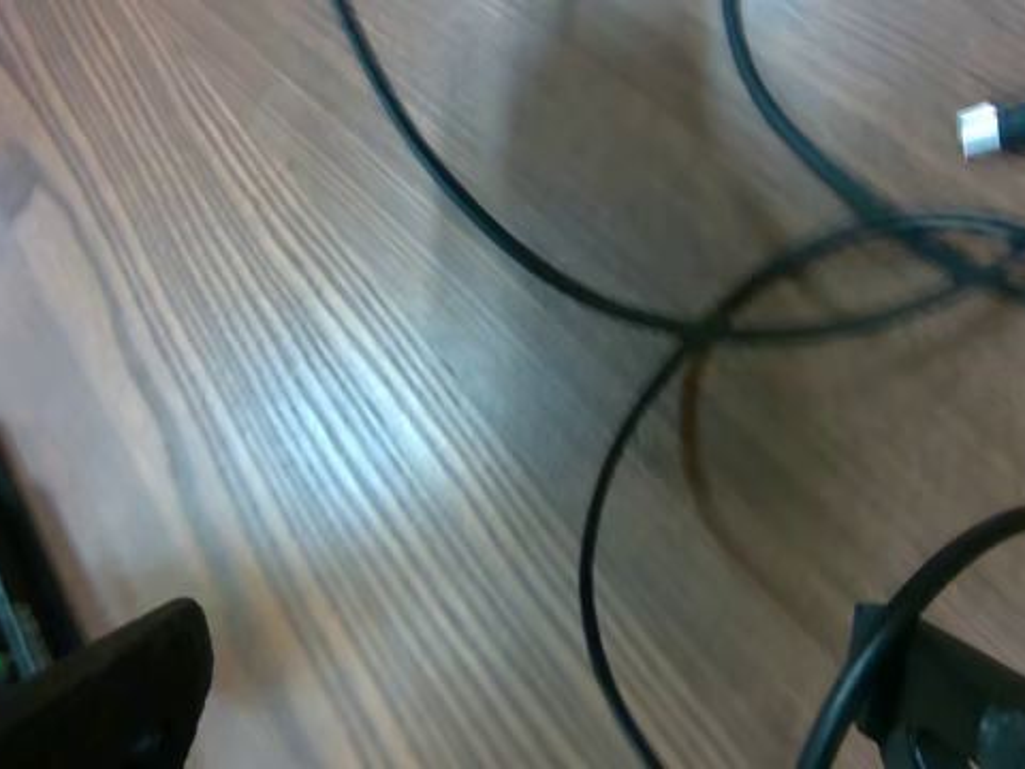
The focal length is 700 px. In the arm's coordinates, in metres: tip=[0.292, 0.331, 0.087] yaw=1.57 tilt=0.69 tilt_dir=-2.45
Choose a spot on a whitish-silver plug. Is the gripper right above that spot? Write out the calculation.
Whitish-silver plug: at (985, 131)
Going straight down, the gripper lands at: (715, 542)
Error right in the picture ≈ 0.064 m
Error up in the picture ≈ 0.098 m
Picture right, in the arm's axes = (cos(yaw), sin(yaw)) = (cos(1.57), sin(1.57)) = (0.001, 1.000)
Picture up, in the arm's axes = (-sin(yaw), cos(yaw)) = (-1.000, 0.001)
Move = error right · picture right + error up · picture up = 0.064 · (0.001, 1.000) + 0.098 · (-1.000, 0.001) = (-0.098, 0.064) m
Target = tip + move = (0.292, 0.331) + (-0.098, 0.064) = (0.194, 0.395) m
Distance to move = √((-0.098)² + 0.064²) = 0.117 m
Lined up (within 0.02 m)? 0.117 ≥ 0.02, so no
